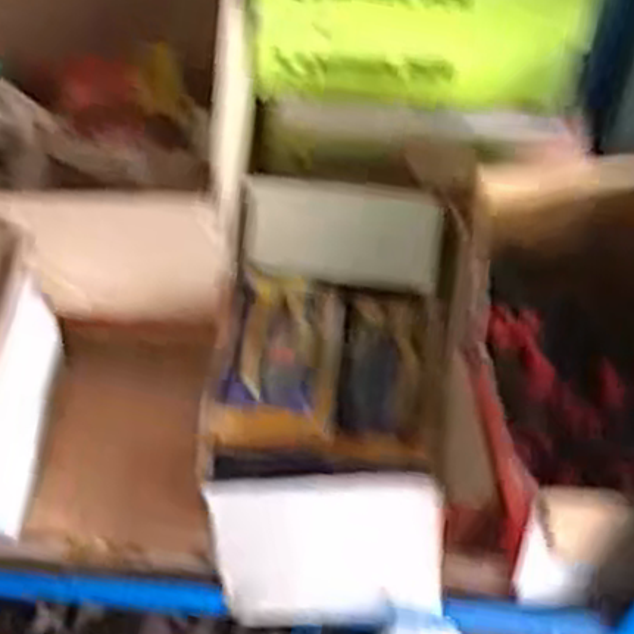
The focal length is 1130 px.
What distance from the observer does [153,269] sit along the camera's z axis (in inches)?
30.39

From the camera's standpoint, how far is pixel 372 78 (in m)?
0.894

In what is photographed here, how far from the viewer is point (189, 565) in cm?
75.2

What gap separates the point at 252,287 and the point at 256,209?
60 mm

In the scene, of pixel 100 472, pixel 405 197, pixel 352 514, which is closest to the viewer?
pixel 352 514

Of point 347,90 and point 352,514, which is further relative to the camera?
point 347,90

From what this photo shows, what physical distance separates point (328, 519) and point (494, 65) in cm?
38.7

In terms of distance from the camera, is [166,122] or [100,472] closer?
[100,472]

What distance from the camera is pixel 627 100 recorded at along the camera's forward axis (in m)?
0.864

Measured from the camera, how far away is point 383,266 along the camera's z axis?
32.13 inches

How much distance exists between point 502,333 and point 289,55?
28.2 cm

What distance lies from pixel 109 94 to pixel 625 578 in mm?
547

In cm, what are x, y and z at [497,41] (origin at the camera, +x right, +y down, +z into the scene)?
(13.5, -20.6, 85.6)

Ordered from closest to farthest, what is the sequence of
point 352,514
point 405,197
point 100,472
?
point 352,514 < point 100,472 < point 405,197

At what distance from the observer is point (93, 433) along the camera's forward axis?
0.768m

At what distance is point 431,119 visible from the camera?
2.953 feet

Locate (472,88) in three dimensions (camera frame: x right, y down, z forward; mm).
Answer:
(121, -177, 889)

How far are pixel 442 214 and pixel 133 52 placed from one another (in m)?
0.342

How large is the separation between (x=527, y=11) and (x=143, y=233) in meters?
0.328

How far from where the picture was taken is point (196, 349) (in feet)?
2.726

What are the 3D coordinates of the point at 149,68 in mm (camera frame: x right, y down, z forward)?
(-148, -218, 999)

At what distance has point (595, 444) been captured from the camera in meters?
0.808
